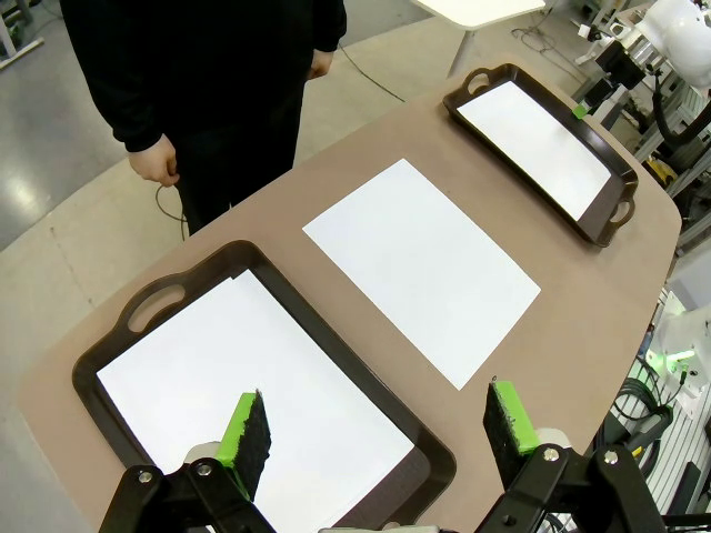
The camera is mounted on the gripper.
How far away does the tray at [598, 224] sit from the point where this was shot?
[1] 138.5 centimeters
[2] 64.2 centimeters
2
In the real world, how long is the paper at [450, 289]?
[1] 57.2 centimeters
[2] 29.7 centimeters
2
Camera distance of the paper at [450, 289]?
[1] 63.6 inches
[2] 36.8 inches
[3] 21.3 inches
3
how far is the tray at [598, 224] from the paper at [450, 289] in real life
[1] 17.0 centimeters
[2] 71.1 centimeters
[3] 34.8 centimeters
3
